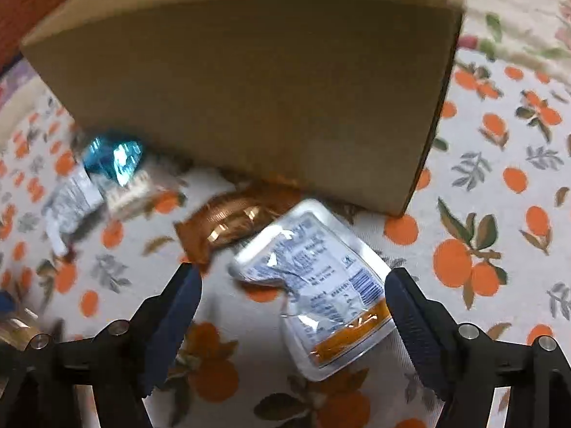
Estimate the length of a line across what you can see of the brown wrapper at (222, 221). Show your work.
Actual span ≈ 7.0 cm
Edges: (183, 248), (279, 185)
Apparent span = √((279 - 183)² + (248 - 185)²) = 115 px
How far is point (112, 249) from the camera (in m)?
0.179
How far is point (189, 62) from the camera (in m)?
0.113
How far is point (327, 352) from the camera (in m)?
0.127
